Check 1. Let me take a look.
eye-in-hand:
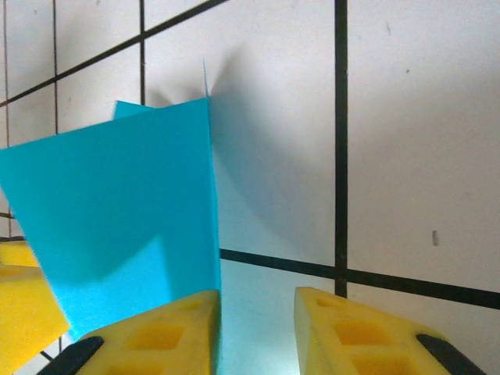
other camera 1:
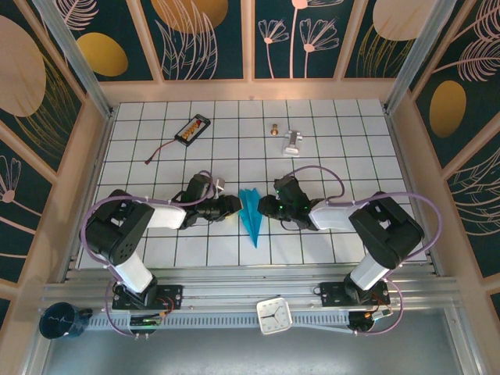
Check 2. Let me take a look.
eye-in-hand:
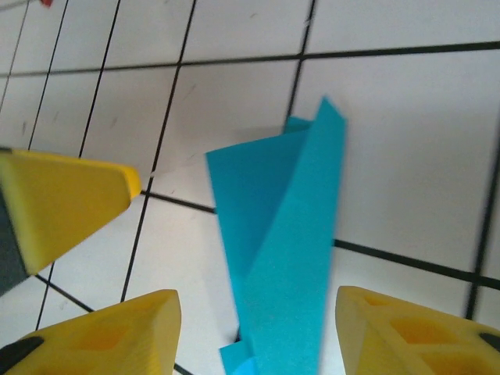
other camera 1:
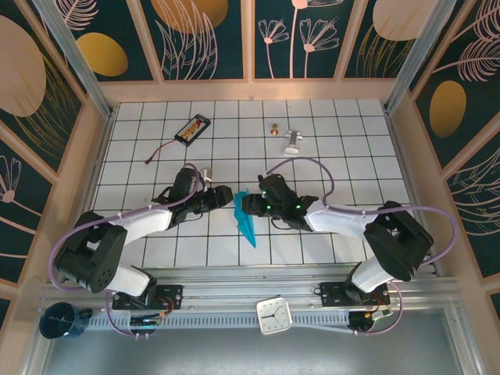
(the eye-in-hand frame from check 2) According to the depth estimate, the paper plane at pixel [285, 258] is 13.1 centimeters from the camera.
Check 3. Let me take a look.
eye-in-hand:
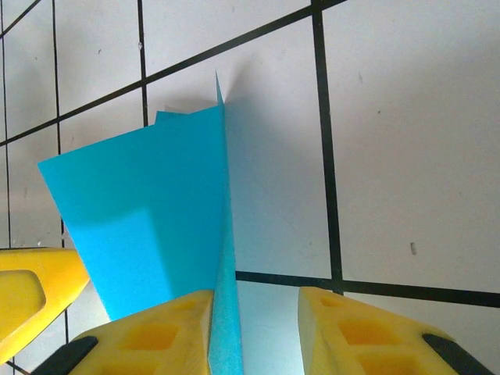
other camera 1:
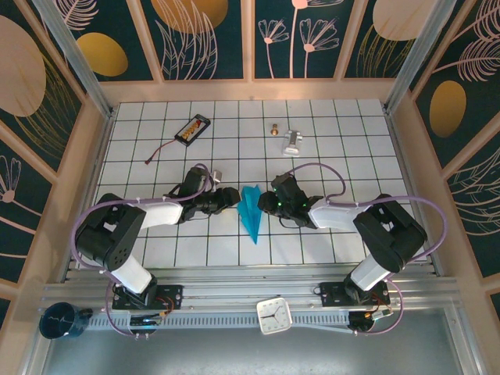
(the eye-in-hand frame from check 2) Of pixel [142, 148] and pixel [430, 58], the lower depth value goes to pixel [430, 58].
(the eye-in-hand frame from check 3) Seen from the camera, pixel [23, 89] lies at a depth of 25.9 centimeters.
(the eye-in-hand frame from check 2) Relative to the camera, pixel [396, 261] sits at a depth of 14.0 centimeters.
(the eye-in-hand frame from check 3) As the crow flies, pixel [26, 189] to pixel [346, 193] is 26.7 centimeters.
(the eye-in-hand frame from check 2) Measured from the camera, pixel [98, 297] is 23.9 centimeters away.
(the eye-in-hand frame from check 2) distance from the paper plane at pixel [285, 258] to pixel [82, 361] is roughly 8.7 centimeters
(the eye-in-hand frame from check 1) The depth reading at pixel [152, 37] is 14.6 centimeters.
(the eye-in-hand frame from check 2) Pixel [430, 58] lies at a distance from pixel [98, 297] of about 26.9 centimeters.
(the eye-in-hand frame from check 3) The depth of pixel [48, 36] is 23.2 centimeters.
